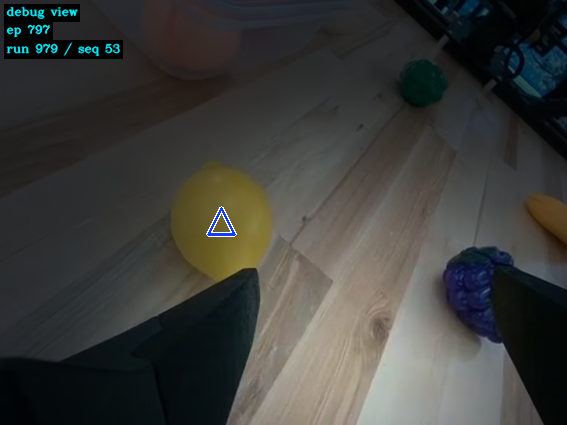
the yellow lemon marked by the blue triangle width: 1.8 inches
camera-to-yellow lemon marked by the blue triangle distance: 6.0 inches
